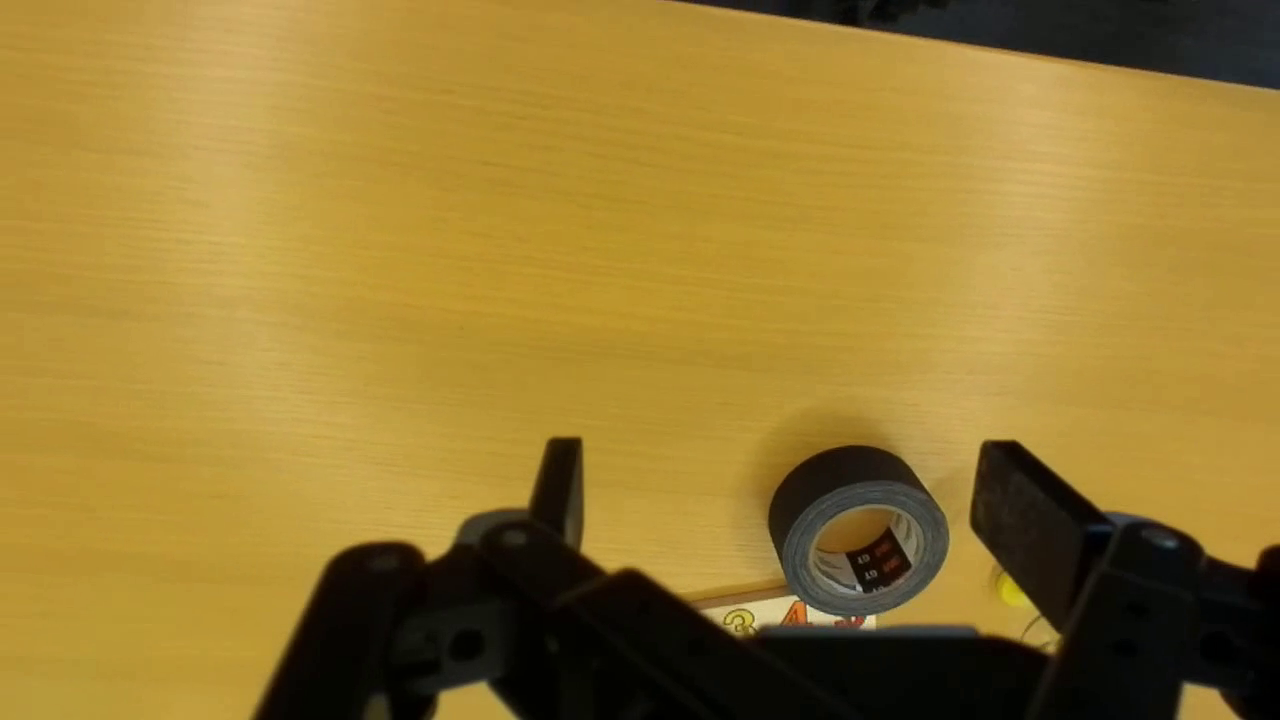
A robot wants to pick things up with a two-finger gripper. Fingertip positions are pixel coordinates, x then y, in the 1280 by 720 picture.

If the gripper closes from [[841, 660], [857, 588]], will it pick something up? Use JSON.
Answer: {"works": false, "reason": "finger_hits_object"}

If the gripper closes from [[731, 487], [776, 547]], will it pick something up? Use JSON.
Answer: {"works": false, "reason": "finger_hits_object"}

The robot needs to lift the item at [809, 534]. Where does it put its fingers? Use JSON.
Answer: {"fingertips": [[778, 467], [833, 528]]}

